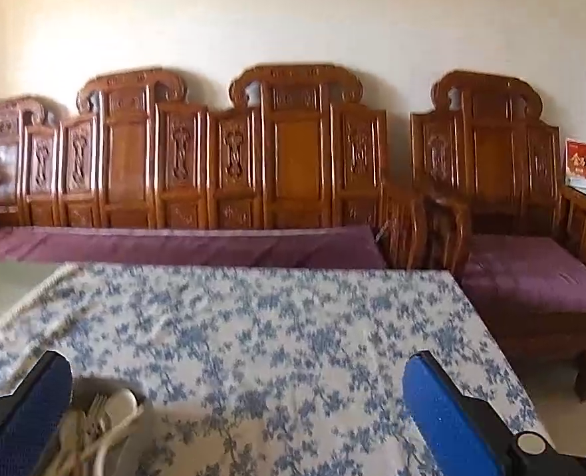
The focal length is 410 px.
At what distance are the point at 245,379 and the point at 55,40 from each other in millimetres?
1792

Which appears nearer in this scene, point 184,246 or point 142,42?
point 184,246

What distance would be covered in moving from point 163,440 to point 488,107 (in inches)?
63.87

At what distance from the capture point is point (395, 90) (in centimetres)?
154.7

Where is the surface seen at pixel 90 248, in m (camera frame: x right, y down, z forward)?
(-0.756, 0.038, 1.404)

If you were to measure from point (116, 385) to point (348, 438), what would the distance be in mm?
322

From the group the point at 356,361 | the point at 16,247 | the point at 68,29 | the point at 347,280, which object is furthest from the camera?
the point at 68,29

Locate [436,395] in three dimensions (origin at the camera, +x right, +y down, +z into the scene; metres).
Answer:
(0.040, 0.042, 0.100)

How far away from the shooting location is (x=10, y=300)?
77.7 cm

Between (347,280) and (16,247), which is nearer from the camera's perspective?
(347,280)

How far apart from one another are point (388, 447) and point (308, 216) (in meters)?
1.174

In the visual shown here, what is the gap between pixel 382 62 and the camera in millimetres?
1516

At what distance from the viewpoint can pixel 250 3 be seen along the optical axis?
4.813 ft

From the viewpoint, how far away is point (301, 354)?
0.664 metres

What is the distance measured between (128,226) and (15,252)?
0.498 metres

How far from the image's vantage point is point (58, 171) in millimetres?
1628

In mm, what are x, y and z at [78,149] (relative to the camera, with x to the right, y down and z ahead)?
(-944, -403, 1613)

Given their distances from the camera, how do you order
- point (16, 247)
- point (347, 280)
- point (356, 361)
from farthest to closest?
1. point (16, 247)
2. point (347, 280)
3. point (356, 361)

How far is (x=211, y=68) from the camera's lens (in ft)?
5.116

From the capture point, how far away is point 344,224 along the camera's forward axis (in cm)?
158.6

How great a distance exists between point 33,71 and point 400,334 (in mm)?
1930

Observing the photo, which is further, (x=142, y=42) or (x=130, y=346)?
(x=142, y=42)

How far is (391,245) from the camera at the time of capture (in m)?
1.340
